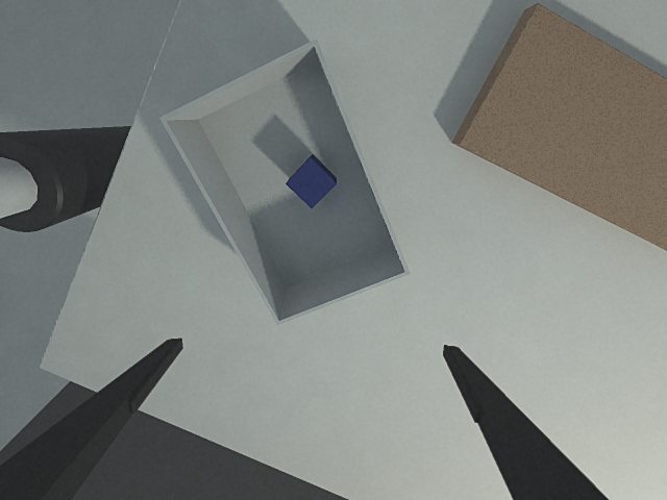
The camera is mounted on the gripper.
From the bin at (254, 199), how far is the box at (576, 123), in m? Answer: 0.288m or so.
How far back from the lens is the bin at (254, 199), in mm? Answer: Somewhere near 346mm.
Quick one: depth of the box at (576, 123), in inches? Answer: 11.9in, roughly.
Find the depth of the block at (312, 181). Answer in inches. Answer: It's roughly 12.2in from the lens.
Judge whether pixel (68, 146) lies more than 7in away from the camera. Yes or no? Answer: yes
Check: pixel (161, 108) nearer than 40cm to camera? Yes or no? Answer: yes
